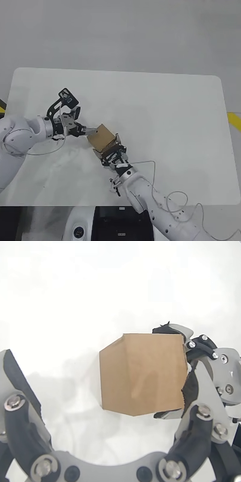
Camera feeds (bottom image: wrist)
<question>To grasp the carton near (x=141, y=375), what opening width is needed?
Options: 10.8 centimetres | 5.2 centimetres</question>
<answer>10.8 centimetres</answer>
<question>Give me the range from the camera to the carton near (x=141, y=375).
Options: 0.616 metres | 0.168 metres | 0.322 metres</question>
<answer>0.168 metres</answer>
